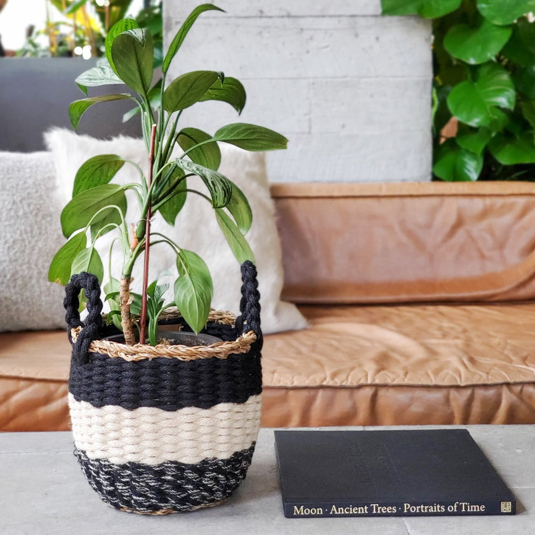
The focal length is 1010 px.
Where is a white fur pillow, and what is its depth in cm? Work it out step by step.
Position in the image: (192, 225)
Opposite edges: (47, 133), (306, 323)
Size in pixels = sqrt((306 - 47)**2 + (323 - 133)**2) = 321 px
Real size ~ 73.9 cm
Distance from the camera = focal length * real size / size in pixels = 1010 * 73.9 / 321 = 232.5 cm
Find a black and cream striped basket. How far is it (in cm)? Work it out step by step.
Position in the image: (165, 407)
Opposite edges: (154, 512), (246, 262)
Size in pixels = sqrt((246 - 154)**2 + (512 - 262)**2) = 266 px
Real size ~ 33.3 cm
Distance from the camera = focal length * real size / size in pixels = 1010 * 33.3 / 266 = 126.4 cm
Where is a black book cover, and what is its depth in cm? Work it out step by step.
Position in the image: (386, 474)
Opposite edges: (279, 467), (502, 480)
Size in pixels = sqrt((502 - 279)**2 + (480 - 467)**2) = 223 px
Real size ~ 30.9 cm
Distance from the camera = focal length * real size / size in pixels = 1010 * 30.9 / 223 = 140.0 cm
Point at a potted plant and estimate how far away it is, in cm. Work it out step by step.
Position in the image: (161, 382)
Opposite edges: (146, 30), (161, 513)
Size in pixels = sqrt((161 - 146)**2 + (513 - 30)**2) = 483 px
Real size ~ 61.3 cm
Distance from the camera = focal length * real size / size in pixels = 1010 * 61.3 / 483 = 128.2 cm
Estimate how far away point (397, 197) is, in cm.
273.4
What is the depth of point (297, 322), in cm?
238.6
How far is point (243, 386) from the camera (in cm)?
127.6
